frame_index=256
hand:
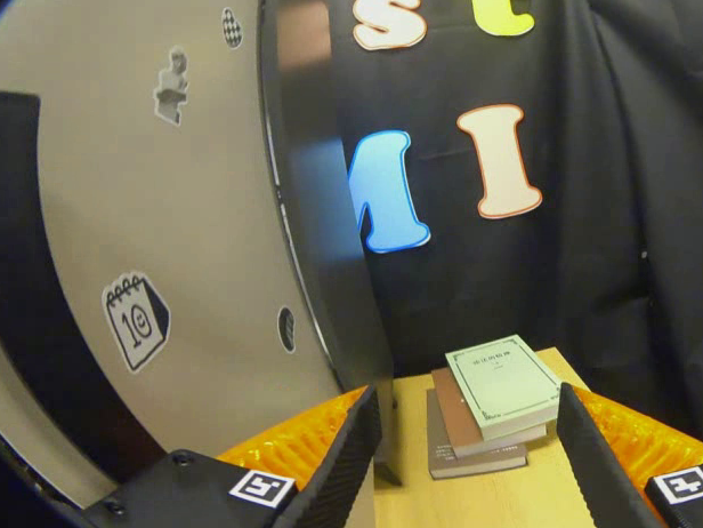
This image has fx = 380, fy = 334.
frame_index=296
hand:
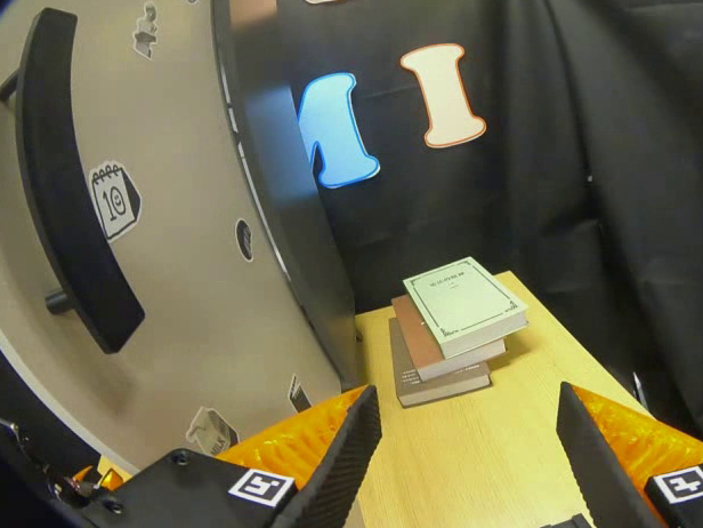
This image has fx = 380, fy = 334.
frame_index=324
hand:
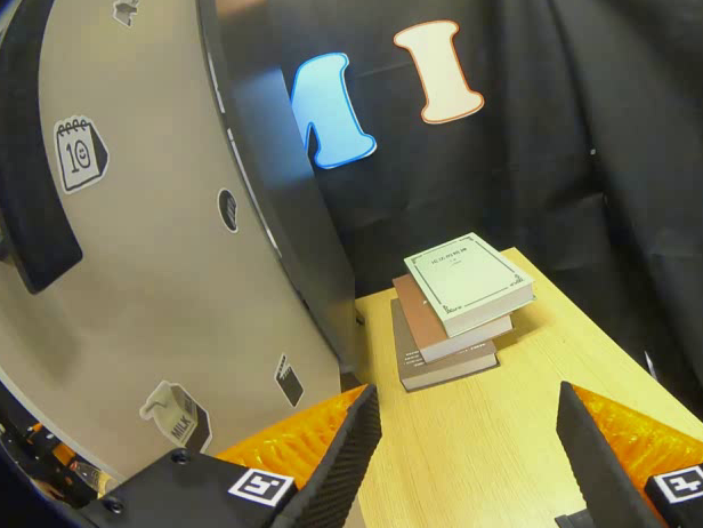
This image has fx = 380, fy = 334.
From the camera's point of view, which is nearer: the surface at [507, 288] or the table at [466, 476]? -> the table at [466, 476]
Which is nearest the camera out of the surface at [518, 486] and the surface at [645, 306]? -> the surface at [518, 486]
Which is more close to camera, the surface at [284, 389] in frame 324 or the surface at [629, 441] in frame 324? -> the surface at [629, 441] in frame 324
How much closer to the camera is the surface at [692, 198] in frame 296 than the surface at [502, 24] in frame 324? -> 171 mm
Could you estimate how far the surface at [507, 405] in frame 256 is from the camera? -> 412 mm
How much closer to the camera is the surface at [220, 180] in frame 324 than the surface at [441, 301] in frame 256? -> 414 mm
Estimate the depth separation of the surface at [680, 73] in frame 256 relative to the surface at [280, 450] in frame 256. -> 260 mm
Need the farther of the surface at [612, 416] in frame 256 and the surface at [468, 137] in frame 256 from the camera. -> the surface at [468, 137] in frame 256
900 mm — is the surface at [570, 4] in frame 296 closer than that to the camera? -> yes
